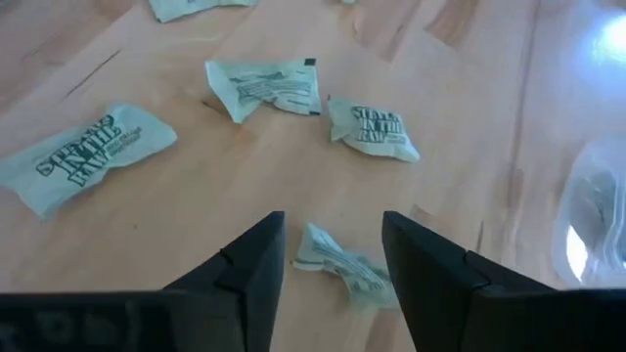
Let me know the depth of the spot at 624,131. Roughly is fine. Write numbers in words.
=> twenty-six centimetres
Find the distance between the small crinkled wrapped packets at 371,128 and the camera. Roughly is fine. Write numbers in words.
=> sixteen centimetres
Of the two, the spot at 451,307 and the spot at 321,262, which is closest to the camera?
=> the spot at 451,307
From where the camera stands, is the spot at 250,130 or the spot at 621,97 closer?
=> the spot at 250,130
